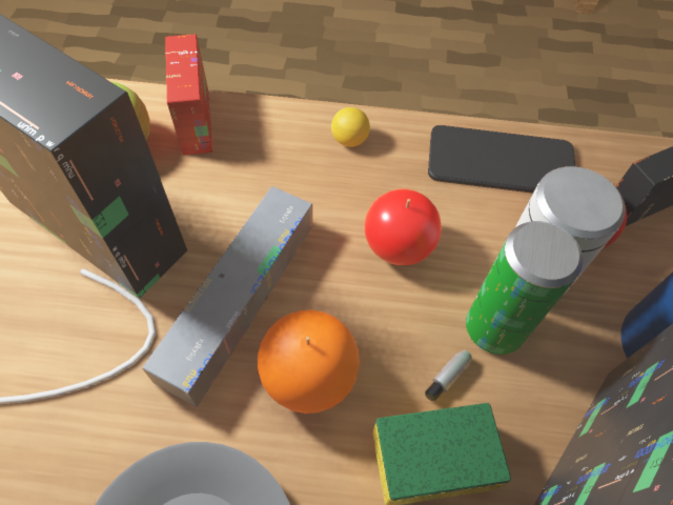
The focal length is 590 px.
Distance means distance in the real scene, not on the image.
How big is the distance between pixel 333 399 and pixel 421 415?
66mm

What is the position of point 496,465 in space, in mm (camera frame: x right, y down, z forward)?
(114, 152, 417)

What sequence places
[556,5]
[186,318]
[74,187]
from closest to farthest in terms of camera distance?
[74,187] < [186,318] < [556,5]

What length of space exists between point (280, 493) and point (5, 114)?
312 millimetres

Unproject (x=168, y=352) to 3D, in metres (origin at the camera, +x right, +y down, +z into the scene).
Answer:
(-0.130, 0.078, 0.454)

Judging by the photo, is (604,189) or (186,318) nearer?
(604,189)

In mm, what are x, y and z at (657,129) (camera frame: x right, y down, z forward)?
(958, -365, 1747)

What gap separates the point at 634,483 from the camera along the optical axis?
0.282 metres

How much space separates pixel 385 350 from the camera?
0.501 meters

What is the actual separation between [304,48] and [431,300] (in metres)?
1.538

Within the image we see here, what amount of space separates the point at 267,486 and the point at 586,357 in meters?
0.287

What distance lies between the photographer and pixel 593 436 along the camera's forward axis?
0.408 metres

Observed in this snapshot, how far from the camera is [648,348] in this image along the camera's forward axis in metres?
0.423

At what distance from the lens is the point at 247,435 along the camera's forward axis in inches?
18.19

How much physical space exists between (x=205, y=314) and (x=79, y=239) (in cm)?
12.5

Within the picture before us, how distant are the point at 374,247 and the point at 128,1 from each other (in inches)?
72.56

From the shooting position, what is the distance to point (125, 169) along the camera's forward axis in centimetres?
41.1

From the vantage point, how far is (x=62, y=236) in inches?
20.64

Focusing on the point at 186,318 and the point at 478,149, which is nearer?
the point at 186,318

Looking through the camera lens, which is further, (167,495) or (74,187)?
(167,495)

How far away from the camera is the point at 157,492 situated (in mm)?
431

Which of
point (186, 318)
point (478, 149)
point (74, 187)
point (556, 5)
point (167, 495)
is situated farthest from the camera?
point (556, 5)

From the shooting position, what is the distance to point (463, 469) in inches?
16.35
